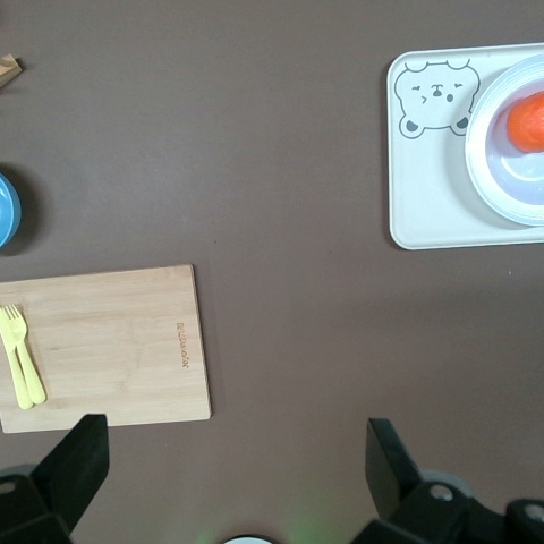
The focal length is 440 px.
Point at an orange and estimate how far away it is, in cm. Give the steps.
Location: (540, 121)
Opposite edges: (540, 92), (540, 151)
Size in pixels = 151 − 92 = 59 px
True size ≈ 7.4 cm
Distance = focal length × true size / size in pixels = 440 × 7.4 / 59 = 55.2 cm
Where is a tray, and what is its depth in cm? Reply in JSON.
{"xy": [439, 210], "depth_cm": 62.4}
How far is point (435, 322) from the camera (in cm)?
65.2
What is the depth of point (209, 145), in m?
0.619
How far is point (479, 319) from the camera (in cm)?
64.9
